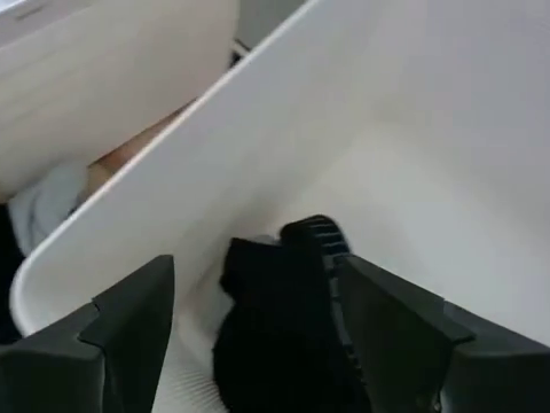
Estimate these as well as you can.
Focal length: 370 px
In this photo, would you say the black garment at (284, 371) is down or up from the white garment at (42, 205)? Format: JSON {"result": "down"}
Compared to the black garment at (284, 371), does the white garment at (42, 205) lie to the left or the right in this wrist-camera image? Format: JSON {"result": "left"}
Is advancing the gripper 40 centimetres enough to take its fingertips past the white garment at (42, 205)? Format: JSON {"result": true}
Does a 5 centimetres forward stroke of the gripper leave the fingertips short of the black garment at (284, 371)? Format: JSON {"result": true}
